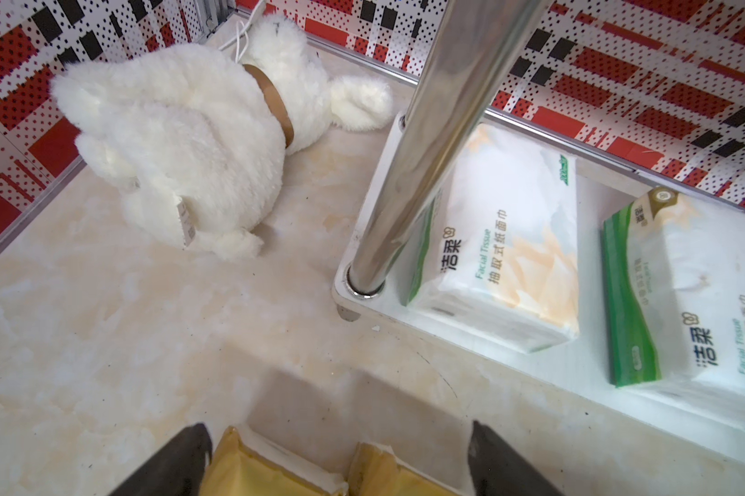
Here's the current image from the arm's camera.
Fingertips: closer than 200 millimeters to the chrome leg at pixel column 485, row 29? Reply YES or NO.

YES

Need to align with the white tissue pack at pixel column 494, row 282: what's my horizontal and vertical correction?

right: 89 millimeters, up: 5 millimeters

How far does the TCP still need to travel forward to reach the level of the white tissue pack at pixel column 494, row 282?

86 millimeters

